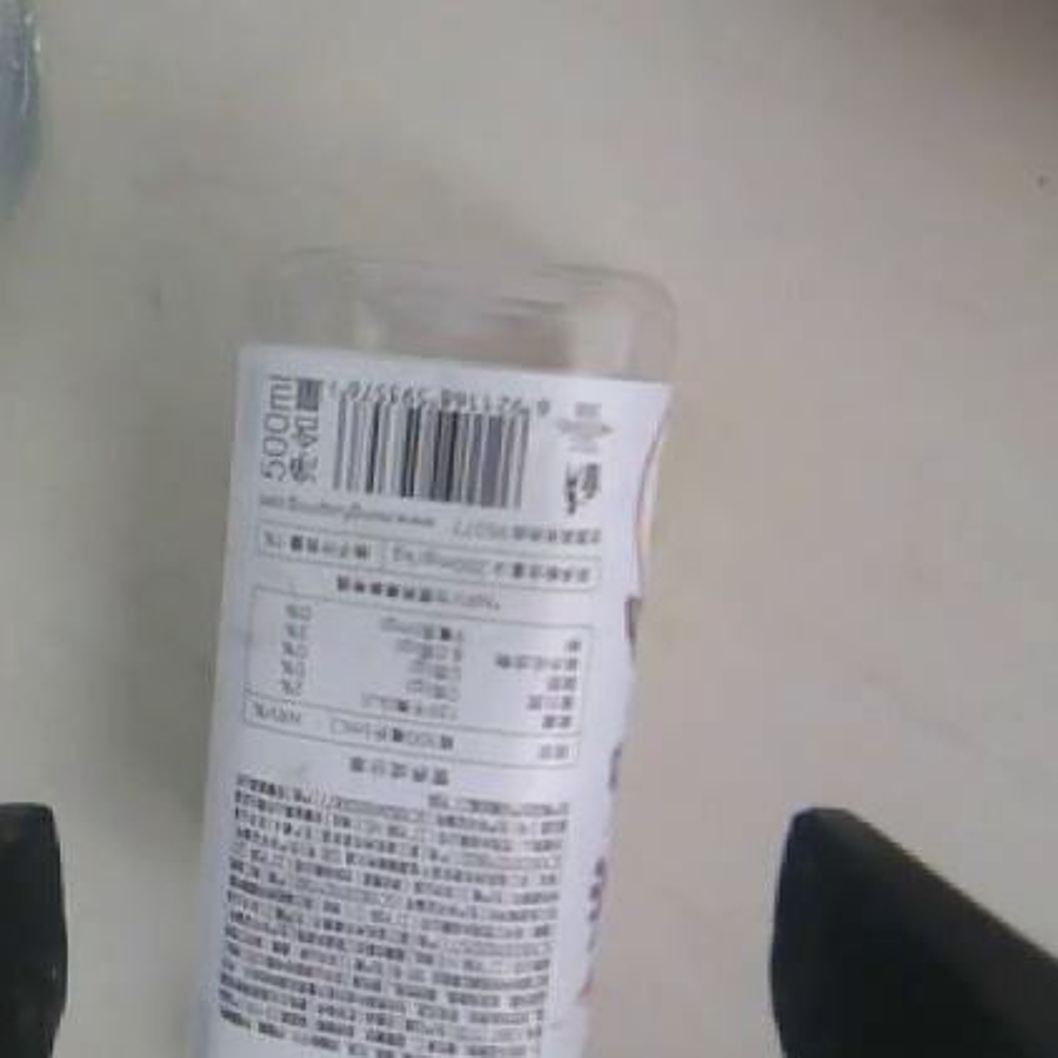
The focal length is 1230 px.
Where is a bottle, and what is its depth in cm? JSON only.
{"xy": [452, 432], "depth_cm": 15.5}
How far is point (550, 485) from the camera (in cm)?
15.5
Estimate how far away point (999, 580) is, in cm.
20.4
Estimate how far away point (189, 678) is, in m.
0.24
